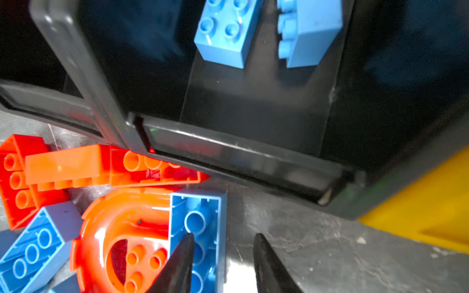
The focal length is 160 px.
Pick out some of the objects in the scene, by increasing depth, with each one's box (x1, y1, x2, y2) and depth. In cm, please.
1. blue toy brick: [277, 0, 343, 68], 7.9 cm
2. blue toy brick: [194, 0, 264, 68], 9.4 cm
3. blue toy brick: [169, 189, 227, 293], 9.7 cm
4. orange toy brick: [25, 145, 110, 191], 10.5 cm
5. orange toy brick: [110, 147, 209, 188], 10.8 cm
6. orange curved toy piece: [70, 188, 177, 293], 12.0 cm

